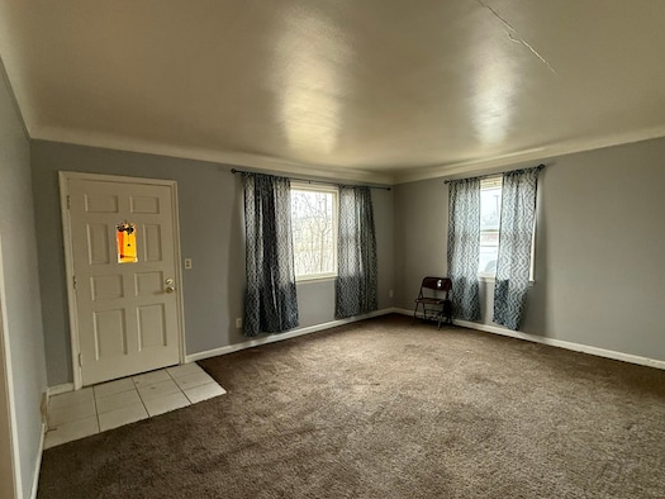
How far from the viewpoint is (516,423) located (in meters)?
2.51

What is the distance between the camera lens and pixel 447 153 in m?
4.25

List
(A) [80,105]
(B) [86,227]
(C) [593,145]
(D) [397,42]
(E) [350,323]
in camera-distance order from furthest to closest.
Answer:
(E) [350,323] → (C) [593,145] → (B) [86,227] → (A) [80,105] → (D) [397,42]

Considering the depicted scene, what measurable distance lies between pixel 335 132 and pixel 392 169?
2.14m

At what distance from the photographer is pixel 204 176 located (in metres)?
3.70

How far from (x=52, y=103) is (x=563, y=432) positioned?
421cm

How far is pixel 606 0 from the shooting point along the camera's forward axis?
1.52m

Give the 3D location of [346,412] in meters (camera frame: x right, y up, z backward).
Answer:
(0.10, -1.27, -2.65)

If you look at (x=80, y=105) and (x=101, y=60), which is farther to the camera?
(x=80, y=105)

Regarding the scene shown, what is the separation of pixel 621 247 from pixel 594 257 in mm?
239

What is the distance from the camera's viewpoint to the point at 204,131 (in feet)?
9.99

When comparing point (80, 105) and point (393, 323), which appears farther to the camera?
point (393, 323)

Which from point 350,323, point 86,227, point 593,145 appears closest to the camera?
point 86,227

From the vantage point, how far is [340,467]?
6.58 ft

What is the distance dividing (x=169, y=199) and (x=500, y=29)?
3.07 m

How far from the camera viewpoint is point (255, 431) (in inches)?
93.3

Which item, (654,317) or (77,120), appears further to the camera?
(654,317)

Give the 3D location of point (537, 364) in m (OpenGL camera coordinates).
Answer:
(2.07, -1.17, -3.58)

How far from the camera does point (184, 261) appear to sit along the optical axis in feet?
11.7

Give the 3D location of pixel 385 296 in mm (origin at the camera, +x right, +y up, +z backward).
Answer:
(872, -810, -5821)

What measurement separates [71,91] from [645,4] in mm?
3077

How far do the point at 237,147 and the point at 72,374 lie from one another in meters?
2.65

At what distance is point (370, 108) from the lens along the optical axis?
2.64 m
